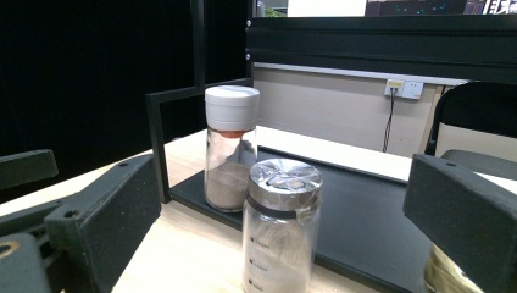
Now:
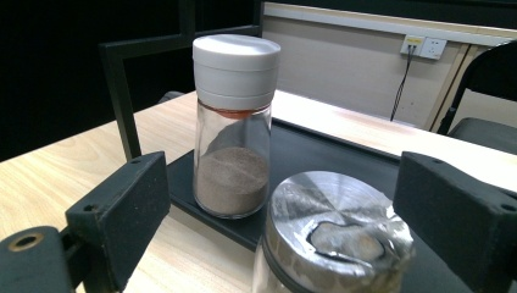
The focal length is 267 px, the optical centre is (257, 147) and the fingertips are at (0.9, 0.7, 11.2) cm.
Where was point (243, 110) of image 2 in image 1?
[237, 131]
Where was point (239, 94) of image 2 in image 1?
[233, 120]
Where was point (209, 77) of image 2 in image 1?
[214, 111]
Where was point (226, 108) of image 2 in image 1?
[225, 129]
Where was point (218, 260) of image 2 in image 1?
[222, 239]
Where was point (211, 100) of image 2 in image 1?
[216, 125]
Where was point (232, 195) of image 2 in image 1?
[231, 192]
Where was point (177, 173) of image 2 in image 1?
[191, 186]
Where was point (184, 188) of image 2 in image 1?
[198, 193]
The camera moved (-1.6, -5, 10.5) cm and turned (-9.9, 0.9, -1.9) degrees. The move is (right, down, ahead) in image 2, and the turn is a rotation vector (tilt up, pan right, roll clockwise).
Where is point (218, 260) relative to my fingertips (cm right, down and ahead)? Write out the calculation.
In image 1: (222, 239)
Lens distortion: small
With the camera's turn undone = (222, 239) rotated by (9.9, -0.9, 1.9) degrees = (217, 189)
Shift in y = 189 − 260 = -71 px
Pixels from centre = 189 − 147 = 42 px
Depth = (focal length × move down − pixels from centre × move ahead) / shift = (267 × (-5) − 42 × 10.5) / (-71) = (-1335 − 441) / (-71) = -1776 / (-71) = 25.0 cm
Right of the camera = (x − centre x) × depth / focal length = (218 − 257) × 25.0 / 267 = -3.7 cm
Down from the camera = (y − centre y) × depth / focal length = (260 − 147) × 25.0 / 267 = 10.6 cm
Offset = (right, down, depth) − fingertips = (-3.7, 10.6, 25.0) − (0.9, 0.7, 11.2) = (-4.6, 9.9, 13.8) cm
If I closed now, would that point be between the fingertips? no
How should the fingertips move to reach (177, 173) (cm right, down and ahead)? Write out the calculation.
In image 1: (191, 186)
Lens distortion: small
With the camera's turn undone = (191, 186) rotated by (9.9, -0.9, 1.9) degrees = (187, 137)
Shift in y = 137 − 173 = -36 px
Pixels from centre = 137 − 147 = -10 px
Depth = (focal length × move down − pixels from centre × move ahead) / shift = (267 × (-5) − (-10) × 10.5) / (-36) = (-1335 − (-105)) / (-36) = -1230 / (-36) = 34.2 cm
Right of the camera ≈ -10.3 cm
Down from the camera ≈ 3.5 cm
Offset = (right, down, depth) − fingertips = (-10.3, 3.5, 34.2) − (0.9, 0.7, 11.2) = (-11.2, 2.8, 23.0) cm
If I closed now, would that point be between the fingertips? no
